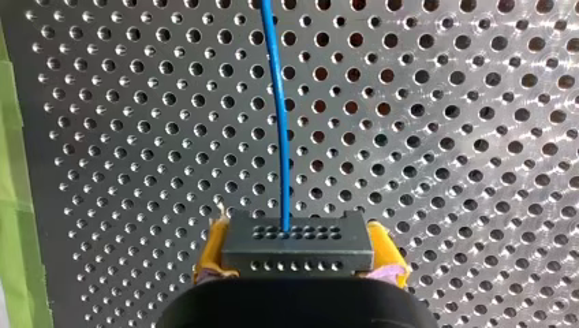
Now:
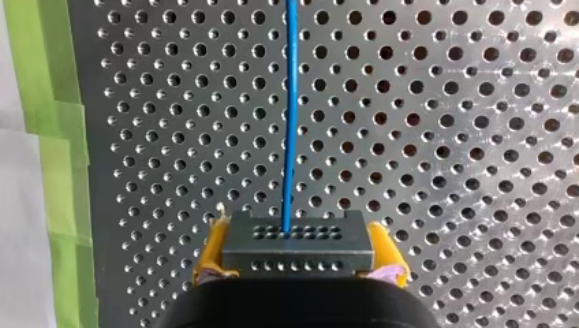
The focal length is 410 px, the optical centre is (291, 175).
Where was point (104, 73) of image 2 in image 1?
[31, 27]
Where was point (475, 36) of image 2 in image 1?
out of view
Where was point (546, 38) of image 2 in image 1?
out of view
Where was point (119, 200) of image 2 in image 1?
[57, 163]
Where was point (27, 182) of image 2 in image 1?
out of view
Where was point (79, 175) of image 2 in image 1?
[14, 138]
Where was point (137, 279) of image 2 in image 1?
[82, 245]
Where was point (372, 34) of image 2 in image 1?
out of view
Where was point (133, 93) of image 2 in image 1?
[63, 48]
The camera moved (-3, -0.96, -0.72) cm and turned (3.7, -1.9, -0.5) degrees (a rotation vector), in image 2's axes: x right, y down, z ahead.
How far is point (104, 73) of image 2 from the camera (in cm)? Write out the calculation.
In image 1: (31, 27)
Lens distortion: small
Corrected for the turn = (31, 27) rotated by (-3.7, 1.9, 0.5) degrees = (56, 57)
Disparity in x = 56 − 104 = -48 px
Pixels from centre = 56 − 291 = -235 px
Depth = (focal length × move right − pixels from centre × move ahead) / disparity = (410 × (-3) − (-235) × (-0.72)) / (-48) = (-1230 − 169.2) / (-48) = -1399.2 / (-48) = 29.2 cm
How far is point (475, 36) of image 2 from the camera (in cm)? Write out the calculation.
In image 1: out of view, so can't triangulate
Depth ≈ 24.4 cm
